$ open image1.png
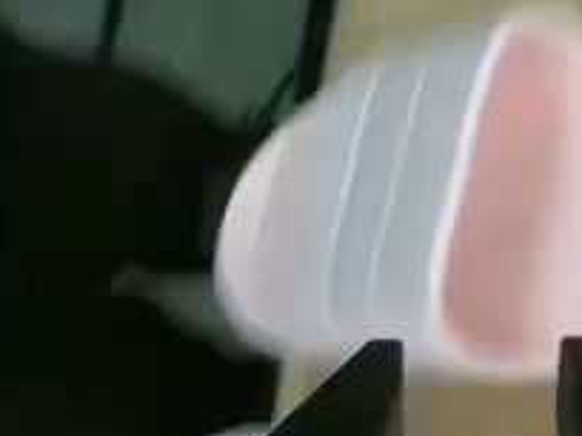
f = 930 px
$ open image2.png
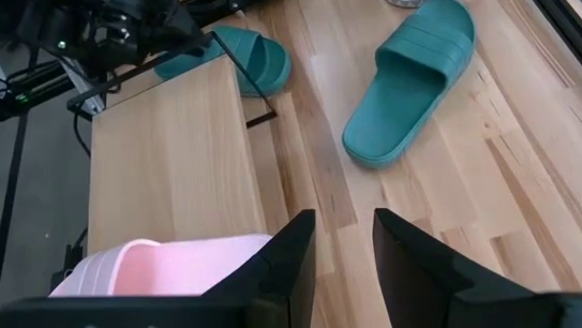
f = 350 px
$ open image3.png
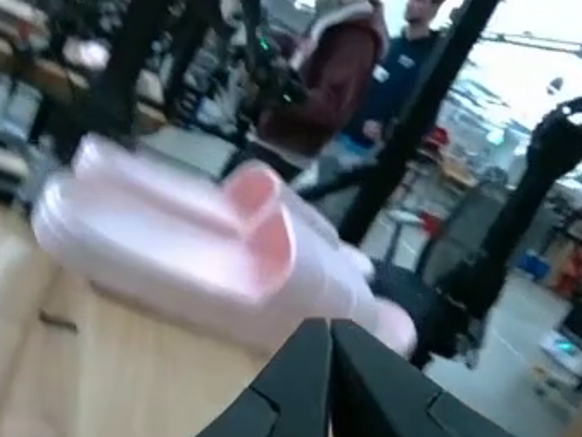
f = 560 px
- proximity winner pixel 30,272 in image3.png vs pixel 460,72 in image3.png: pixel 30,272 in image3.png
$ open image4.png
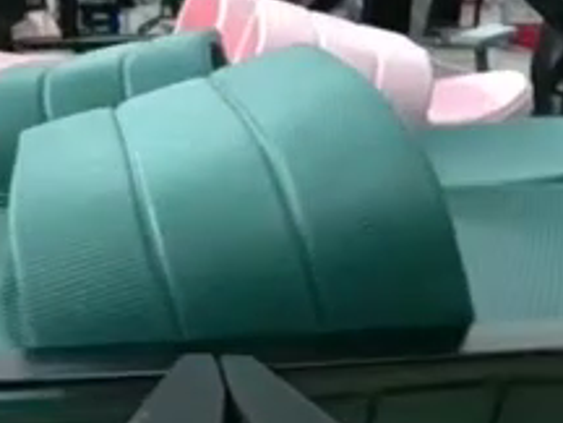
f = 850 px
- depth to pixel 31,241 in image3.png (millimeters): 606
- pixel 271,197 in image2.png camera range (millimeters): 497
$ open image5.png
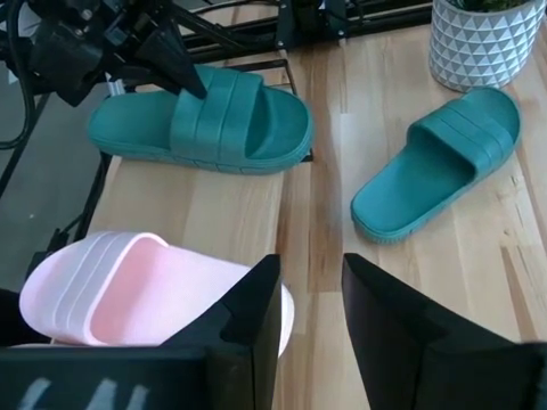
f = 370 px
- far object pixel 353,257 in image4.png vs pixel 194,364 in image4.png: pixel 353,257 in image4.png
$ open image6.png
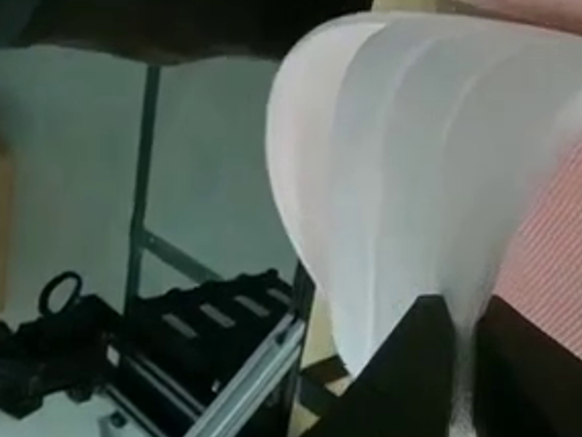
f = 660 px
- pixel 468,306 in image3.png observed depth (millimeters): 903
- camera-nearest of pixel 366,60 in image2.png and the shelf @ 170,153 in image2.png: shelf @ 170,153 in image2.png
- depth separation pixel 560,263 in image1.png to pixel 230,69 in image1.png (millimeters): 1745
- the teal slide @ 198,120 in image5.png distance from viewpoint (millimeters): 355
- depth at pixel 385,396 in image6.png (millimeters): 70
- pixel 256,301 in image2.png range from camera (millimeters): 39
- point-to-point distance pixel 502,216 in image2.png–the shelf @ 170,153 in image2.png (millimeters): 382
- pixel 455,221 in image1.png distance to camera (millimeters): 245
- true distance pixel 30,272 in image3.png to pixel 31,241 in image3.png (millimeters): 72
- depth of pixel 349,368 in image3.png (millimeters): 81
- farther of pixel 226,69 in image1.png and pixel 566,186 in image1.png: pixel 226,69 in image1.png
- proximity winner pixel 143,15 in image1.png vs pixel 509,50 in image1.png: pixel 509,50 in image1.png
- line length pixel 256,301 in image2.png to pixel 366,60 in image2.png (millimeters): 532
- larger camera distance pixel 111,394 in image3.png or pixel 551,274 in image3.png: pixel 551,274 in image3.png
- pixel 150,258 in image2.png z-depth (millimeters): 307
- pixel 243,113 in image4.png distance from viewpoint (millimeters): 188
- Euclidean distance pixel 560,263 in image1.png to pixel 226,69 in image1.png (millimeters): 1789
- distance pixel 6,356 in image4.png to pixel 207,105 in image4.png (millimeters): 73
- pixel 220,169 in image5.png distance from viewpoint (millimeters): 398
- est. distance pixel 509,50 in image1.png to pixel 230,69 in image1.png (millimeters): 1781
